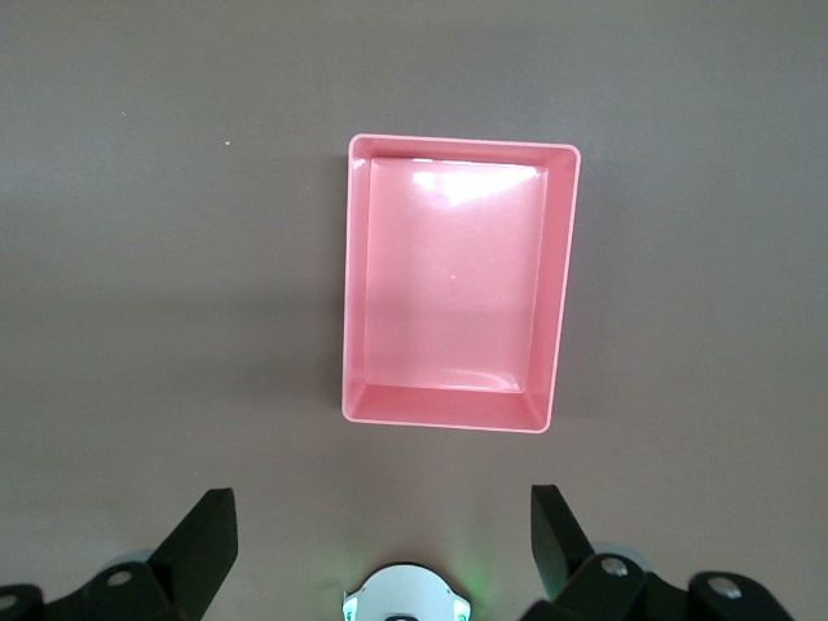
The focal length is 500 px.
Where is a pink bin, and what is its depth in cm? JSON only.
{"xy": [461, 223], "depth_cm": 62.9}
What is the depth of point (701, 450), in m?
0.680
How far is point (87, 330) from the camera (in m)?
0.675
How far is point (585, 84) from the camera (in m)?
0.590
